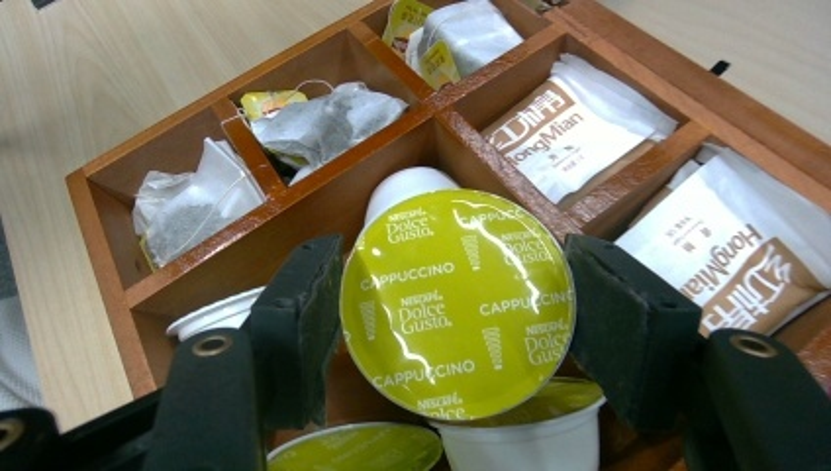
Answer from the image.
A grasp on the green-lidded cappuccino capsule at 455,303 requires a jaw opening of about 0.049 meters.
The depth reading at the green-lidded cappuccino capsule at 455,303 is 0.088 meters.
